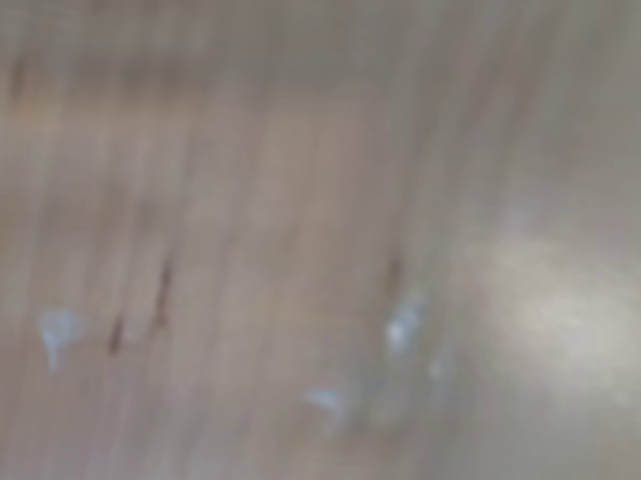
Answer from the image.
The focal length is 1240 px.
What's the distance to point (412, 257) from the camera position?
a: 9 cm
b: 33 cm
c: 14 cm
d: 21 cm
c
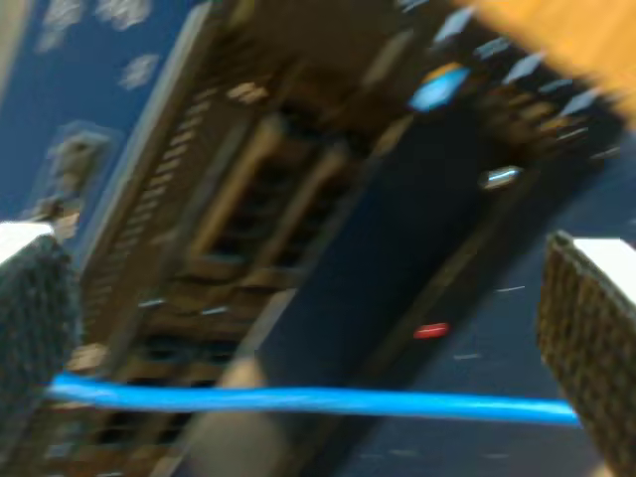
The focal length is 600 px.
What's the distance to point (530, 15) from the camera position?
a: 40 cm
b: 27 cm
a
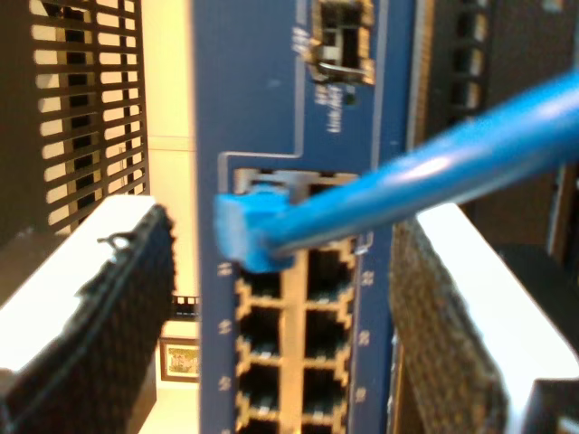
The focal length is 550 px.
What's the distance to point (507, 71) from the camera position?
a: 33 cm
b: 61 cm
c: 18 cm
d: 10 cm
d
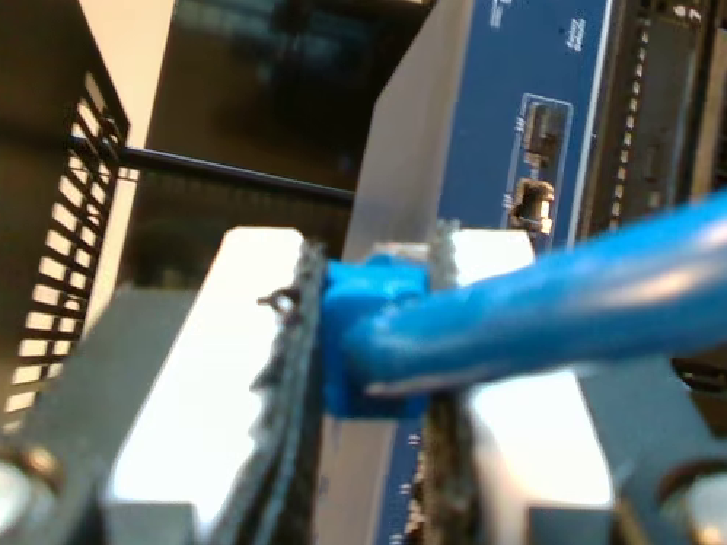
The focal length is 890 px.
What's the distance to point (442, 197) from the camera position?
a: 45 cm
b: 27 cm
b
